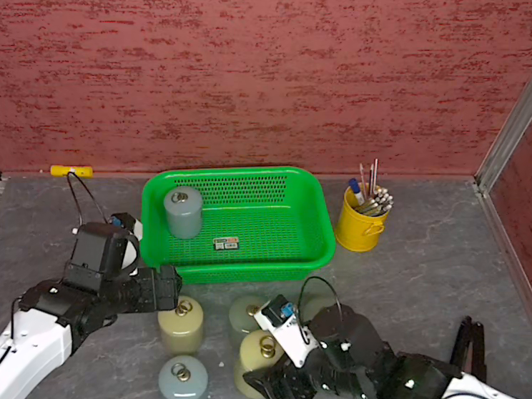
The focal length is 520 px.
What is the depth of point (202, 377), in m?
0.835
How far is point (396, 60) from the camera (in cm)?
102.9
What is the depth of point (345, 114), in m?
1.130
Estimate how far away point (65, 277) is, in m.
0.643
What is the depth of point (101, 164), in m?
1.249
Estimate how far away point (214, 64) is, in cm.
103.5
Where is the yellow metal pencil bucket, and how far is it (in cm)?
(359, 231), 104.8 cm
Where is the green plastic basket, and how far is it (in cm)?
(261, 224), 114.4 cm
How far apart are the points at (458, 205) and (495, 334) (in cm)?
32.8
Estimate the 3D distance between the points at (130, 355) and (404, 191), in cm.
72.8
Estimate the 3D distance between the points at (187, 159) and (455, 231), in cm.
62.9
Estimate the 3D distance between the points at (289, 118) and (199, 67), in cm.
23.4
